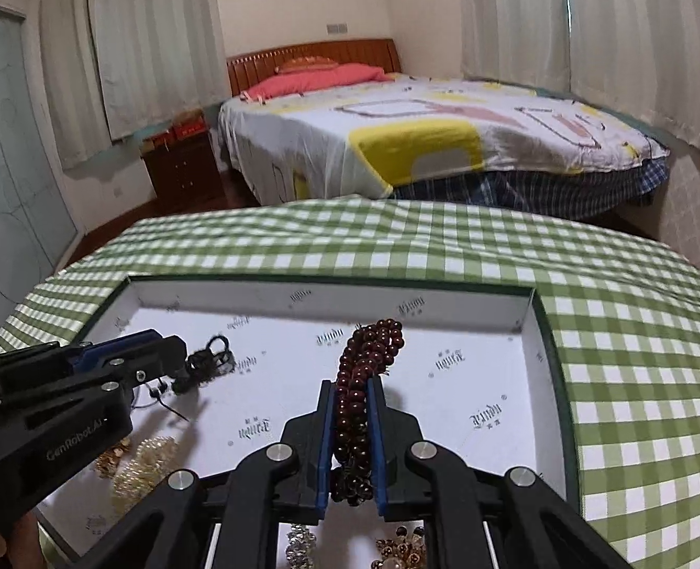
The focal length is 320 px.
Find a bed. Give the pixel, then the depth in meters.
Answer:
(411, 129), 0.414 meters

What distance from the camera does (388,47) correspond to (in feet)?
6.99

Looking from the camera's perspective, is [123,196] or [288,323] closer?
[288,323]

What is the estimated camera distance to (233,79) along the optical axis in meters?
1.81

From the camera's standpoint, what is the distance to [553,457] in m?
0.11

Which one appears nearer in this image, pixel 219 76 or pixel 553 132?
pixel 553 132

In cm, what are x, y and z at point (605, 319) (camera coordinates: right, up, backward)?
(19.0, -2.1, -18.2)

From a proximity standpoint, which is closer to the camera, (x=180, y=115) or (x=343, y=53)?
(x=180, y=115)

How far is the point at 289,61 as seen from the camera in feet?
5.84

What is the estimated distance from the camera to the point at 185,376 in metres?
0.18

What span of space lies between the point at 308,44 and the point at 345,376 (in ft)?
8.47

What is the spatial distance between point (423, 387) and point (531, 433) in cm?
6.6

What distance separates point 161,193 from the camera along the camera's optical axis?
1.76m

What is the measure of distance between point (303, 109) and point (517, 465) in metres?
0.77

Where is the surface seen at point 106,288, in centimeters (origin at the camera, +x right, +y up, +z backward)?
(-29.2, 0.2, -30.5)

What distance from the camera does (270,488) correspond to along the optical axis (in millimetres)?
60

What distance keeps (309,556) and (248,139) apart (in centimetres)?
116.9

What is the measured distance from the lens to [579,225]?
0.33 m

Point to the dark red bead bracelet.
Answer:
(367, 365)
